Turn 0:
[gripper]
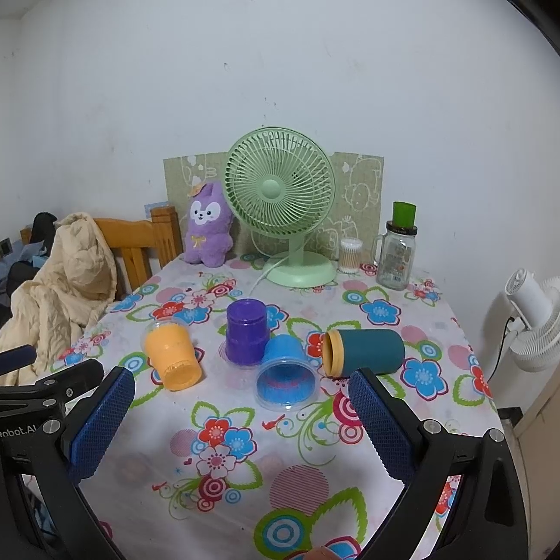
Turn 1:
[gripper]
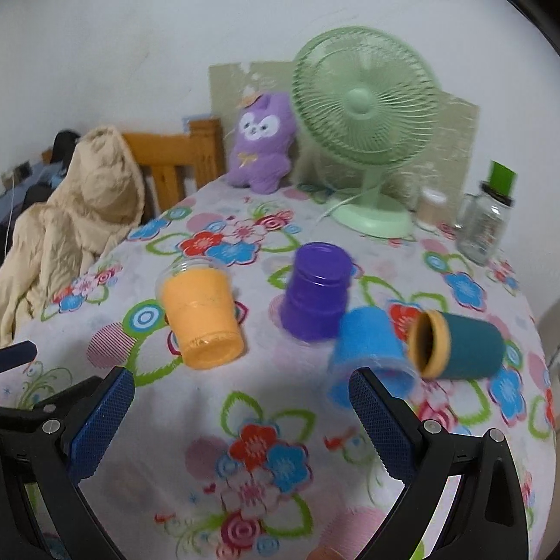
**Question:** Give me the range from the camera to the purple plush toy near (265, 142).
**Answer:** 44.9 centimeters.

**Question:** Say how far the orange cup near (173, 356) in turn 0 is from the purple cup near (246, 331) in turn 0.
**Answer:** 9.7 centimeters.

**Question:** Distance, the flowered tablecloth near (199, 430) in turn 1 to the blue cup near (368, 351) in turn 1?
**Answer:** 14.1 centimeters.

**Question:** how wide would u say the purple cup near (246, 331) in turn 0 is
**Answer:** 5.8 centimeters.

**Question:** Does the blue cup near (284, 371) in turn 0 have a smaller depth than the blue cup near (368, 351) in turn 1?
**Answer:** Nope.

